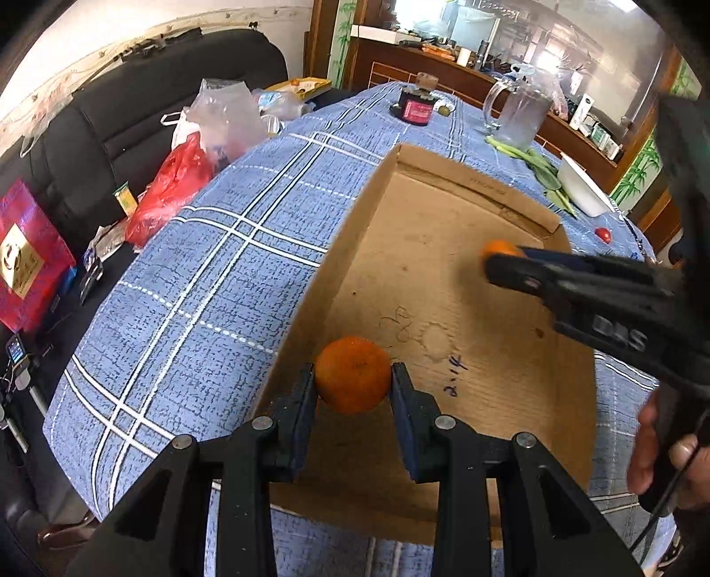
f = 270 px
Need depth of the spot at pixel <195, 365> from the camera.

about 13 cm

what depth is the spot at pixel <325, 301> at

about 16 cm

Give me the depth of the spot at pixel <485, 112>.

about 36 cm

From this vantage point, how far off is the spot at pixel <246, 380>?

about 14 cm

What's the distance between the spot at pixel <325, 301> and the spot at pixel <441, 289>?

about 9 cm

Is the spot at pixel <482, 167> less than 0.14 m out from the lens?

no

